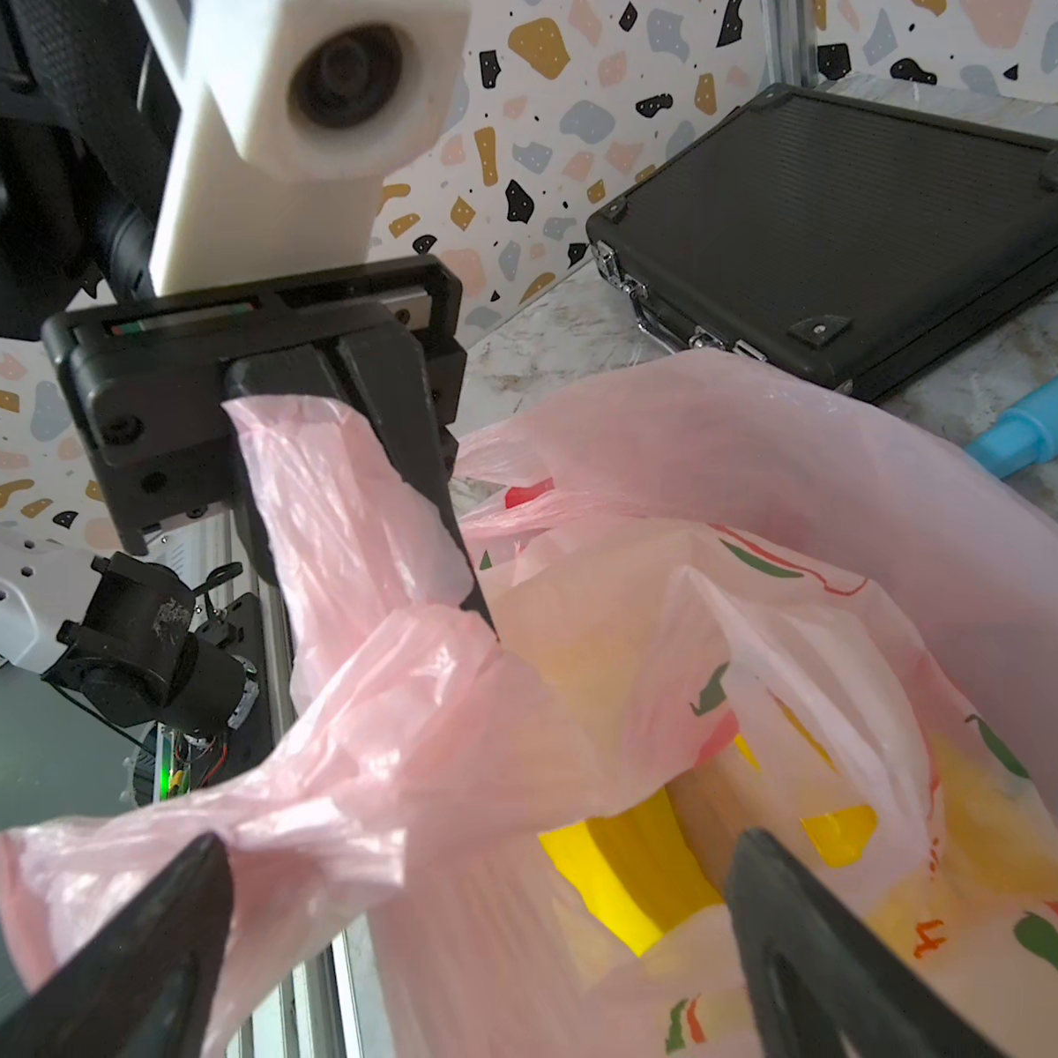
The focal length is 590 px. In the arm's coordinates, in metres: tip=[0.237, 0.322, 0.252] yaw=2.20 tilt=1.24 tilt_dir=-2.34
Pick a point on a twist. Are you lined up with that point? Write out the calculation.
Twist: at (428, 704)
Spot straight below the gripper: (715, 1014)
Offset right in the image: about 0.000 m
Offset up in the image: about 0.016 m
Image right, in the arm's axes = (cos(yaw), sin(yaw)) = (cos(2.20), sin(2.20)) = (-0.589, 0.808)
Image up, in the arm's axes = (-sin(yaw), cos(yaw)) = (-0.808, -0.589)
Move = offset right * image right + offset up * image up = 0.000 * (-0.589, 0.808) + 0.016 * (-0.808, -0.589) = (-0.013, -0.009) m
Target = tip + move = (0.237, 0.322) + (-0.013, -0.009) = (0.224, 0.313) m
Distance to move = sqrt((-0.013)^2 + (-0.009)^2) = 0.016 m
Lined up (within 0.02 m)? 0.016 < 0.02, so yes
